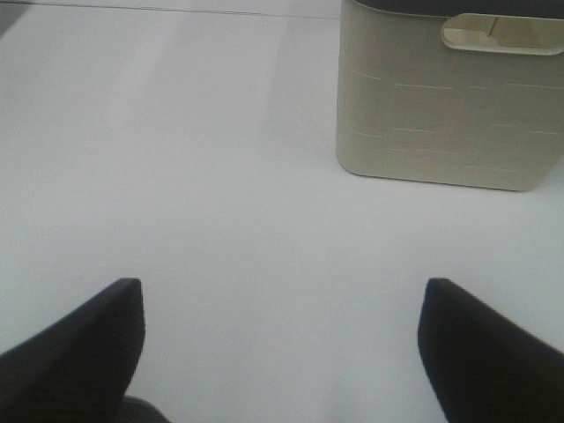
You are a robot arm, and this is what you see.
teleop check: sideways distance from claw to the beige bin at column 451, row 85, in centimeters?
right by 13.9 centimeters
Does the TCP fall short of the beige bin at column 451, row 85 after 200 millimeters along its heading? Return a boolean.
true
